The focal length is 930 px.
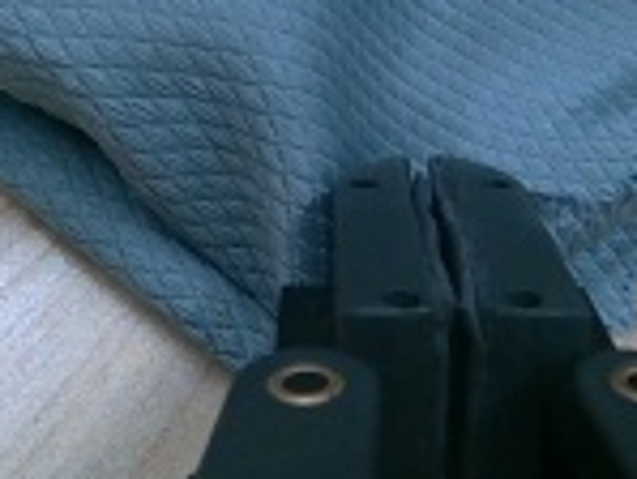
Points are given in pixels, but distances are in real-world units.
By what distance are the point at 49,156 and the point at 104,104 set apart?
0.015m

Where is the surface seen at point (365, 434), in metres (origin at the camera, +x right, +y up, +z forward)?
(0.003, -0.014, 0.066)

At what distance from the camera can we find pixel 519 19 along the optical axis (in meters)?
0.124

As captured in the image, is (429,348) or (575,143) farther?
(575,143)

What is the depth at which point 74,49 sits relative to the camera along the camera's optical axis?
95 millimetres

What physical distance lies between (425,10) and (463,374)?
0.055 m

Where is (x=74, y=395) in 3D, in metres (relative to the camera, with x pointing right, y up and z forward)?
(-0.029, -0.018, 0.111)

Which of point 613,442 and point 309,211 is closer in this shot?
point 613,442

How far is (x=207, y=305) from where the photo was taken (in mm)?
99

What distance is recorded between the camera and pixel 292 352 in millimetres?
75

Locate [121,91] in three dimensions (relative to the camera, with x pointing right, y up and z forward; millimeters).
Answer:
(-20, 15, 96)

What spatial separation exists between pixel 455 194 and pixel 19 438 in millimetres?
57

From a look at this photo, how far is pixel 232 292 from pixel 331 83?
0.082 feet

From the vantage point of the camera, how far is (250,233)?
97mm

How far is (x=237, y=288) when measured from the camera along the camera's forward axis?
0.100 m

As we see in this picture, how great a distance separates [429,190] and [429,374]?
0.029 meters

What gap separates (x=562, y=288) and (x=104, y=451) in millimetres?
58

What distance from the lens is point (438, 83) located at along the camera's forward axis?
0.373ft

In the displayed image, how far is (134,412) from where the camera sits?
111 millimetres

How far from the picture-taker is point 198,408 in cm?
11.2
